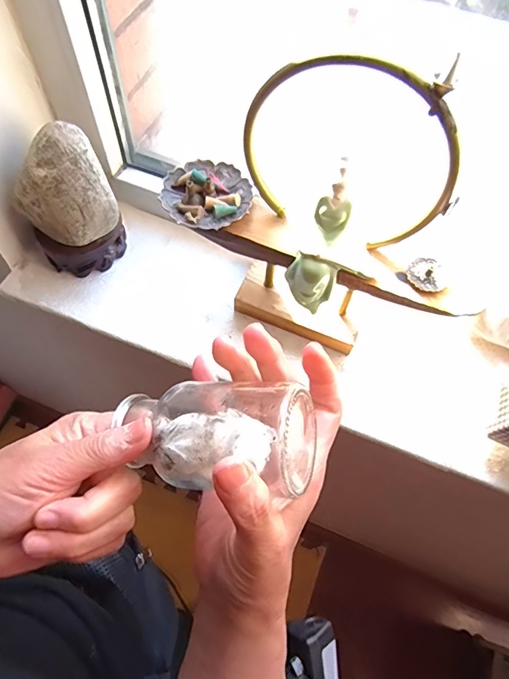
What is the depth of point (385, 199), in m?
0.341
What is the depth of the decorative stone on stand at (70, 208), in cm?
45.0
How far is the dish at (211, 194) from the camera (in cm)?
40.0
